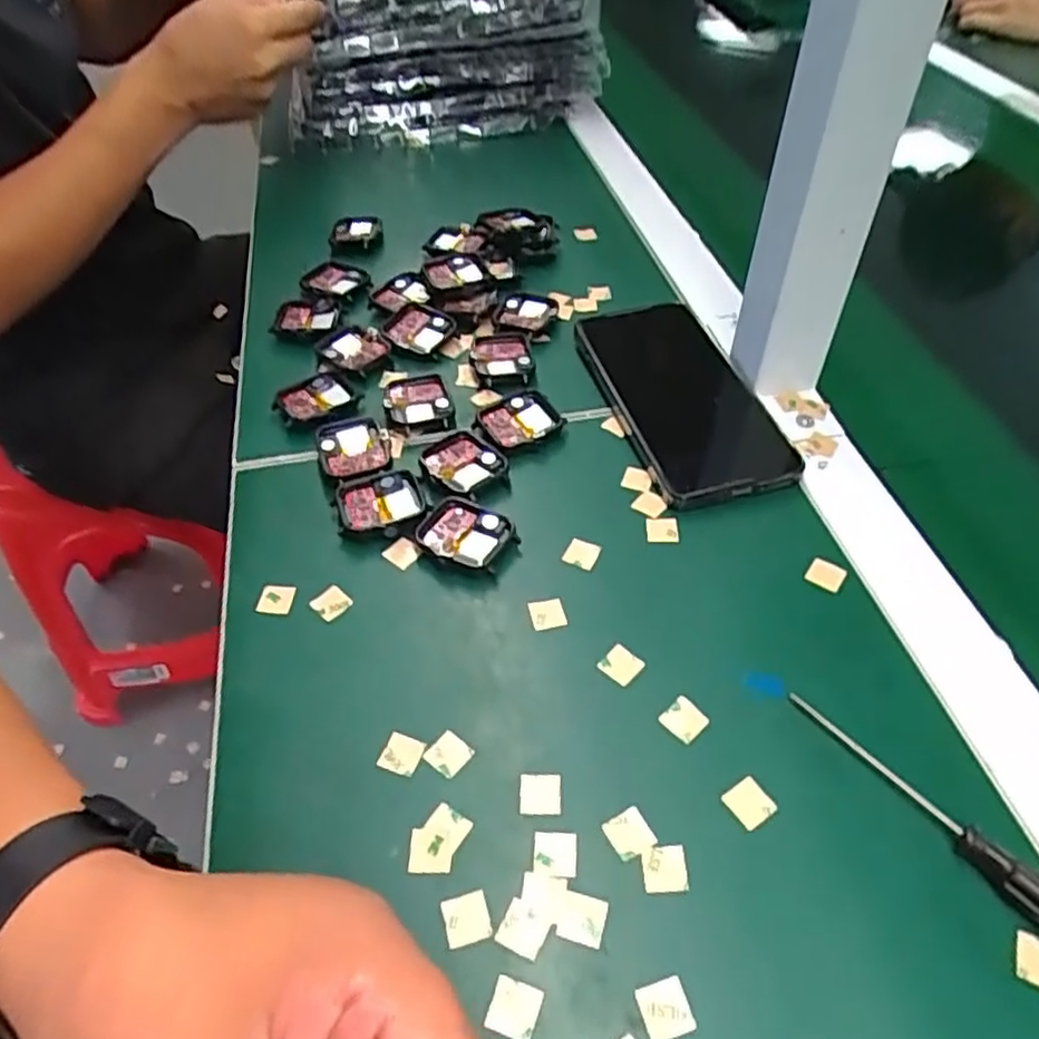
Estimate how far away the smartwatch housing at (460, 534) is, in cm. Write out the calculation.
Opposite edges: (424, 518), (504, 552)
Real size: about 4.3 cm
Apparent size = sqrt((504 - 424)^2 + (552 - 518)^2) = 87 px
Focal length: about 760 px
Depth = focal length * real size / apparent size = 760 * 4.3 / 87 = 37.6 cm
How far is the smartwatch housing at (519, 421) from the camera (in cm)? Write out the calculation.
Opposite edges: (486, 438), (551, 405)
Real size: about 4.2 cm
Apparent size = sqrt((551 - 486)^2 + (438 - 405)^2) = 73 px
Depth = focal length * real size / apparent size = 760 * 4.2 / 73 = 43.7 cm
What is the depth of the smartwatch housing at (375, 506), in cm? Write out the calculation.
Opposite edges: (336, 502), (426, 502)
Real size: about 4.7 cm
Apparent size = 426 - 336 = 90 px
Depth = focal length * real size / apparent size = 760 * 4.7 / 90 = 39.7 cm
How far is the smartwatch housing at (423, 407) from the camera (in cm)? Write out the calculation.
Opposite edges: (382, 405), (453, 405)
Real size: about 4.2 cm
Apparent size = 453 - 382 = 71 px
Depth = focal length * real size / apparent size = 760 * 4.2 / 71 = 45.0 cm
